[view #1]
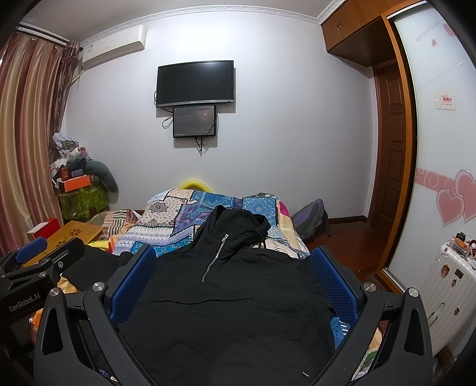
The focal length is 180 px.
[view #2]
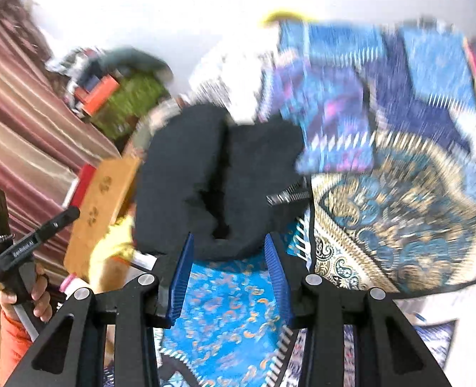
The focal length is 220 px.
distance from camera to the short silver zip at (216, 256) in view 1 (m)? The depth is 0.51 metres.
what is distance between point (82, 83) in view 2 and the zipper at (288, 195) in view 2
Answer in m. Close to 1.46 metres.
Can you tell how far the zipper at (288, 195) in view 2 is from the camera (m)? Maybe 0.22 metres.
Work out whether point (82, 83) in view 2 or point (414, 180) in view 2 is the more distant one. Point (82, 83) in view 2 is farther.
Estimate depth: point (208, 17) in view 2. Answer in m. Close to 0.95 metres.
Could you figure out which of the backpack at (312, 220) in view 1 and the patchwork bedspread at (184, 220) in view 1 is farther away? The backpack is farther.
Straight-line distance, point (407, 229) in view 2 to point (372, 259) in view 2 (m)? About 0.04 metres apart.
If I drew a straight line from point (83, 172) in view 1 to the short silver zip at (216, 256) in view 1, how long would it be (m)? It comes to 1.55 metres.
